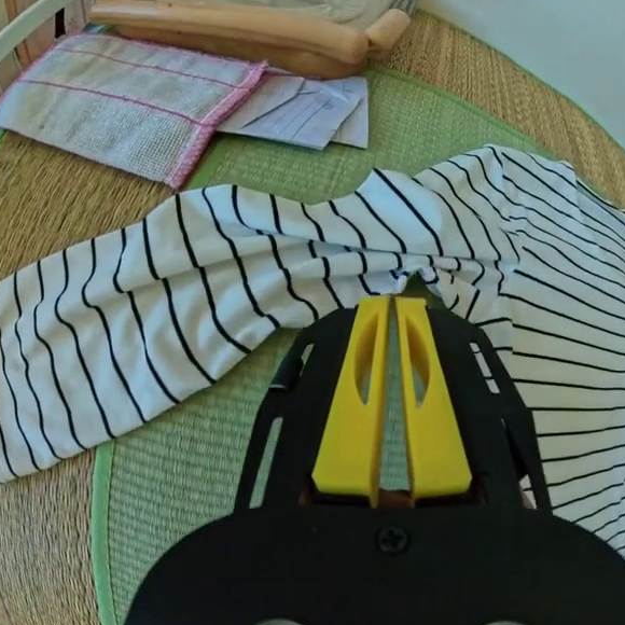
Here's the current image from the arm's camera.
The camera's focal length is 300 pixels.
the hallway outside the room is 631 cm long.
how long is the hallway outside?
the hallway is 631 cm long.
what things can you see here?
a striped long-sleeved garment, a green and tan woven mat, a pink-edged cloth, some papers, a tan object at the back and a black and yellow gripper.
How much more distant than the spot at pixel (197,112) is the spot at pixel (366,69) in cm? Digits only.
9.5
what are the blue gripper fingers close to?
the fingers are yellow, and they're by the striped shirt
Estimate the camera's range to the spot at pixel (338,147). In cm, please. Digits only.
31.9
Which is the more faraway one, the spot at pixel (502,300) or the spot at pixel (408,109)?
spot at pixel (408,109)
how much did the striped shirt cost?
can't tell from the photo
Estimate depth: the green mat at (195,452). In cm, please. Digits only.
22.5
